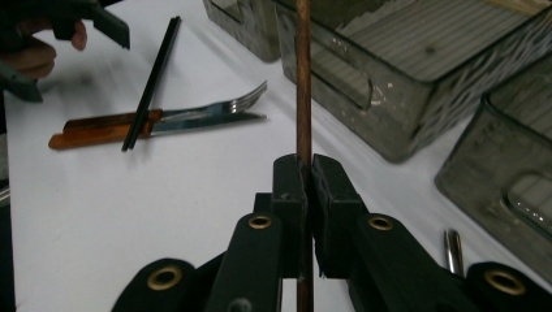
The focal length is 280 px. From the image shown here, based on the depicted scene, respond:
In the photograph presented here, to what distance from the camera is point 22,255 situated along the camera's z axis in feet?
0.677

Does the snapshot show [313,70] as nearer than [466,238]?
No

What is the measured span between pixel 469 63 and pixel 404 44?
5.96 inches

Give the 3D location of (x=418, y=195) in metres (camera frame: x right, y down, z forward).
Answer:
(0.097, 0.027, 0.191)

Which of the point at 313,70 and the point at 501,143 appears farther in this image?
the point at 313,70

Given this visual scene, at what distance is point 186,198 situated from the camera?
21.6 cm

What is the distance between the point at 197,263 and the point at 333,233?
139 millimetres

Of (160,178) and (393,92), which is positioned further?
(160,178)

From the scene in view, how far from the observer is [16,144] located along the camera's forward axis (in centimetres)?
28.0

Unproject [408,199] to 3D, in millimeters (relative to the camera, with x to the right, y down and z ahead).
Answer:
(89, 29, 191)

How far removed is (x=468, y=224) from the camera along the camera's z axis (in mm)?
176

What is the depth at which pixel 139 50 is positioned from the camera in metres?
0.356

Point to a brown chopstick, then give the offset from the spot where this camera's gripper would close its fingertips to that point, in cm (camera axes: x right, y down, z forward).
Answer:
[302,78], offset (0.2, -3.8, 0.4)

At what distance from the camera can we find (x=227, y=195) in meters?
0.213

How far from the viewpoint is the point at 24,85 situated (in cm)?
20.4

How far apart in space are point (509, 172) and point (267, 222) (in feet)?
0.449

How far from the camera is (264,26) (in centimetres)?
26.6

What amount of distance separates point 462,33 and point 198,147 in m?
0.287
